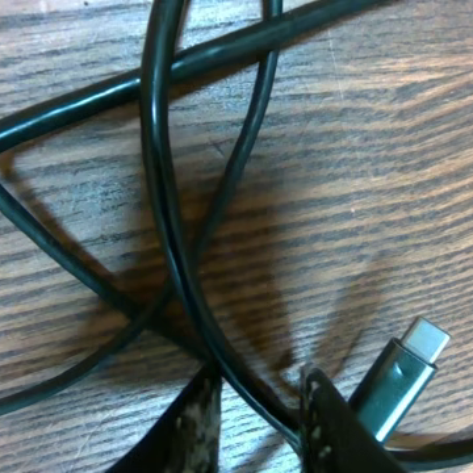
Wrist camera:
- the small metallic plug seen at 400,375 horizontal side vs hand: right
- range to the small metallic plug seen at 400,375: 8.7 cm
